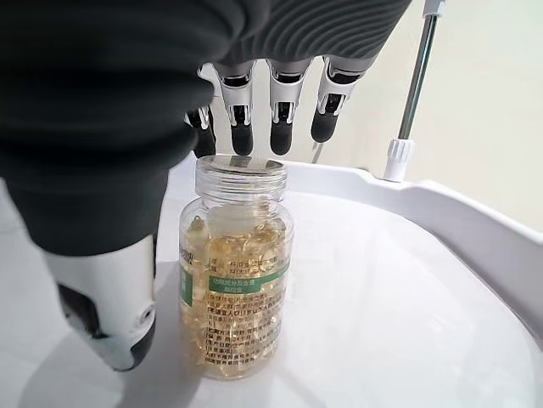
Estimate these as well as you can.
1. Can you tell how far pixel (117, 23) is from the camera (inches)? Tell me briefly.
About 1.5 inches.
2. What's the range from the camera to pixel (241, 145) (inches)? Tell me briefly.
Somewhere near 6.2 inches.
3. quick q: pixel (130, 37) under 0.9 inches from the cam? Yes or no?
No
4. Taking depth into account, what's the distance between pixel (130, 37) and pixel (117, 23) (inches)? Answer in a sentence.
I'd say 0.1 inches.
